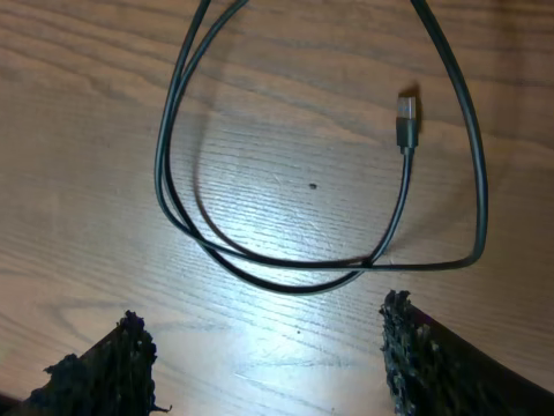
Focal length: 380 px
[INFO] sensor-to-point column 68, row 390 distance: 61 mm
[INFO] which nearer point column 407, row 333 vs point column 466, row 109: point column 407, row 333
[INFO] point column 441, row 236 distance from lens: 262 mm
[INFO] closer to camera (point column 240, row 369 vs point column 532, row 311): point column 532, row 311
